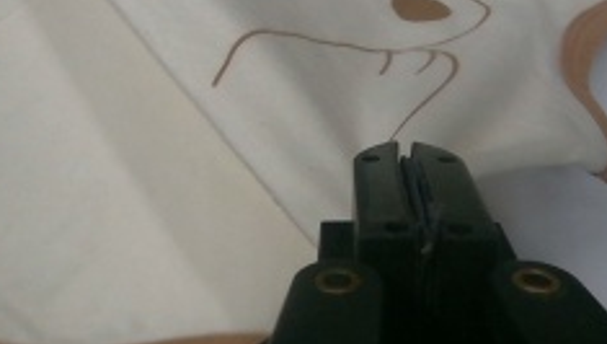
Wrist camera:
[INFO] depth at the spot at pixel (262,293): 6.9 inches
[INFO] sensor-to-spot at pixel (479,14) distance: 8.1 inches
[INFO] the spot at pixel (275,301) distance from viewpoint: 6.8 inches
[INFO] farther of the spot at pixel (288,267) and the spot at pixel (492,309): the spot at pixel (288,267)
